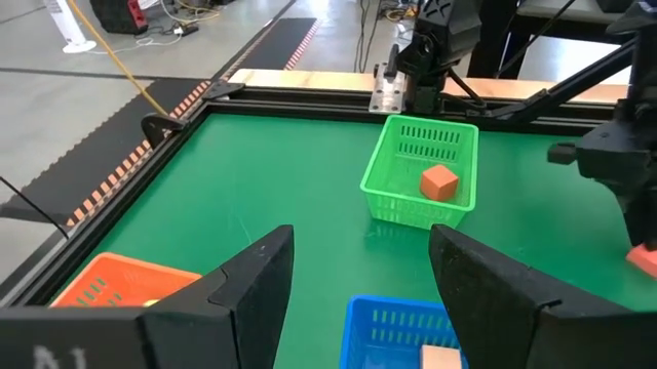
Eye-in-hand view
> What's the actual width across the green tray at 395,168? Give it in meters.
0.114 m, roughly.
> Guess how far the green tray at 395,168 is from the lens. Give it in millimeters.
Maybe 440 mm.
